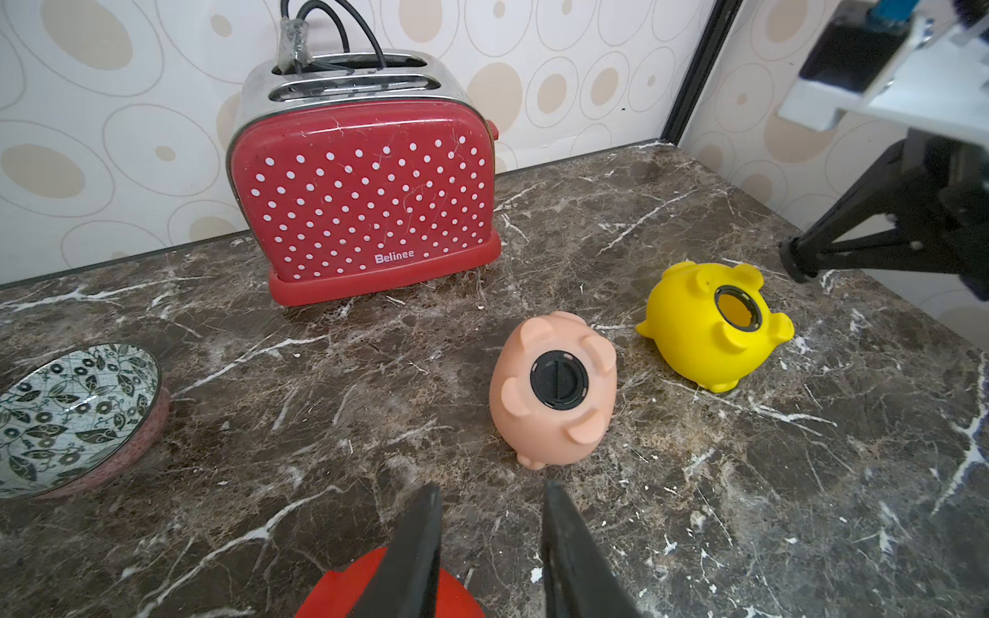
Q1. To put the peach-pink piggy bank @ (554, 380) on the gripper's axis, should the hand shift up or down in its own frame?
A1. You'd move down.

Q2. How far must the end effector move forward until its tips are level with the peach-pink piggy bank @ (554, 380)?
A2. Looks like 0.149 m.

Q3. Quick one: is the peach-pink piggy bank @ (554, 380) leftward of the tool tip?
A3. No

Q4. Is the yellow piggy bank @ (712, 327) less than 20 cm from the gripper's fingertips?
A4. No

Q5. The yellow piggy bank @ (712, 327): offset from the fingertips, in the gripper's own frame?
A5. It's 0.198 m to the right, 0.064 m down and 0.205 m forward in the gripper's frame.

